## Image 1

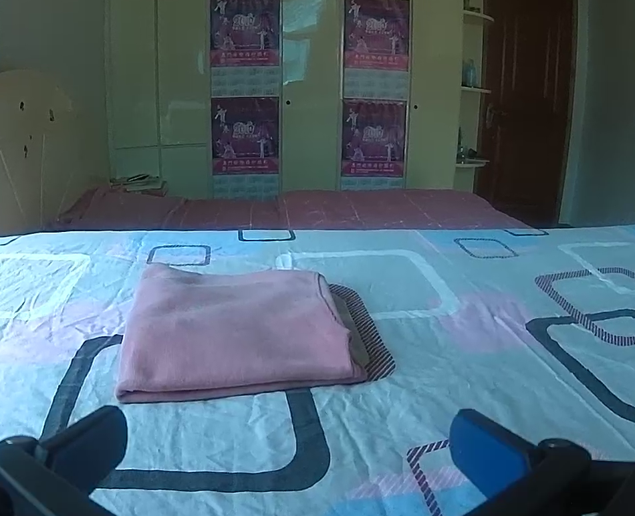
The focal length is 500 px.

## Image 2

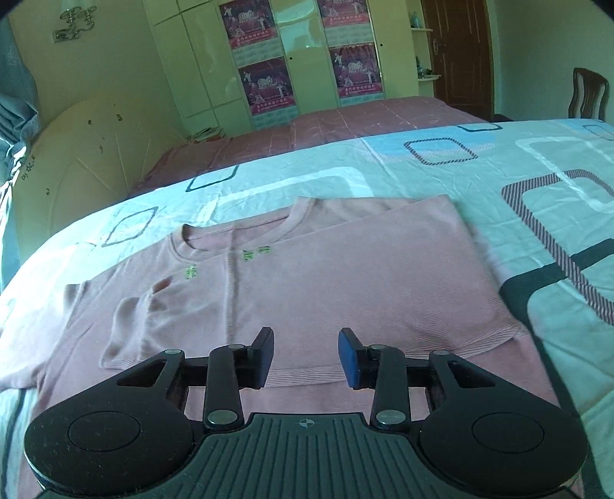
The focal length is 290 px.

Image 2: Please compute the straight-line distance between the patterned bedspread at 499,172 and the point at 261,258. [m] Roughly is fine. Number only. 0.4
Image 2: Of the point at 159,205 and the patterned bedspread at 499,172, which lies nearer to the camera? patterned bedspread at 499,172
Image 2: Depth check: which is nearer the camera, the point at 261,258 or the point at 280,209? point at 261,258
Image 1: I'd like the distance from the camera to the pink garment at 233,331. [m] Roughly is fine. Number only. 0.5
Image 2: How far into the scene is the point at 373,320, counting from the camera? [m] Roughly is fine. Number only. 0.2
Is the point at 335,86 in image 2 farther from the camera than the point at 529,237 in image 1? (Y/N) Y
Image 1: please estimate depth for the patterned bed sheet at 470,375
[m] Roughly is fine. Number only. 0.5
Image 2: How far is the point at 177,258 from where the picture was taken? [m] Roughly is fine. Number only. 0.3
